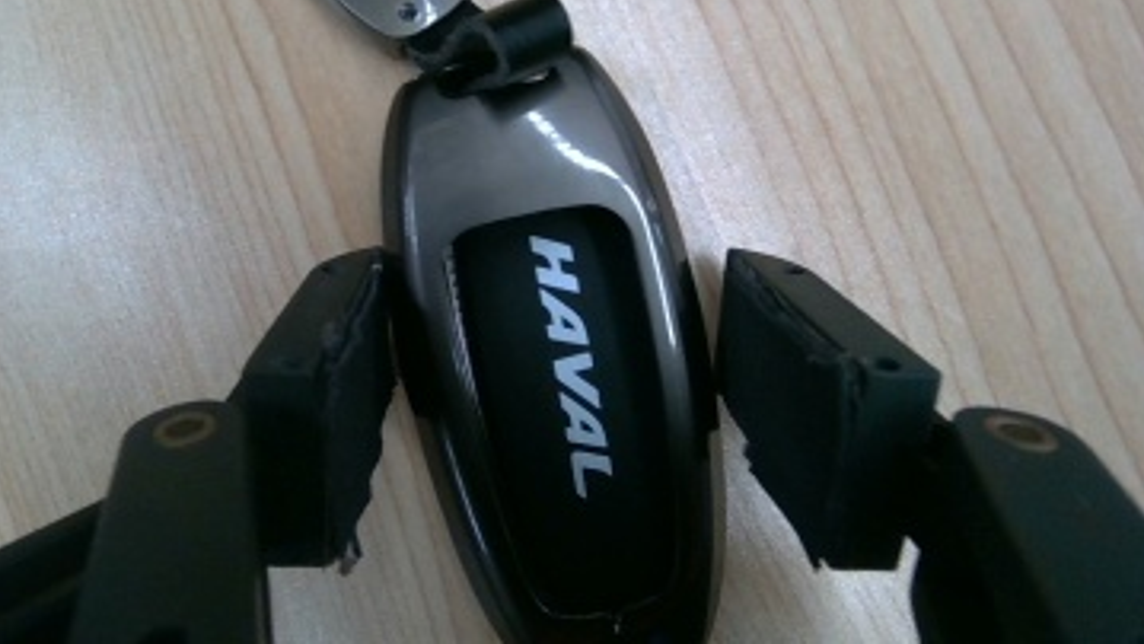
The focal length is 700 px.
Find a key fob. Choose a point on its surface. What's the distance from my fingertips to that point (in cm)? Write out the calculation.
Where the fingertips would meet: pixel (550, 301), depth ≈ 11.2 cm
Key fob: pixel (546, 314), depth ≈ 9.6 cm
Ahead = object depth - fingertip depth = 9.6 - 11.2 = -1.6 cm
Right of the fingertips ≈ -0.2 cm
Down from the fingertips ≈ 0.1 cm
Distance = √(ahead² + right² + down²) = √((-1.6)² + (-0.2)² + 0.1²) = 1.6 cm
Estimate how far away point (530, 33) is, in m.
0.084
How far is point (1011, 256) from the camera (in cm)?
10.9
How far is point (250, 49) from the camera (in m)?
0.113
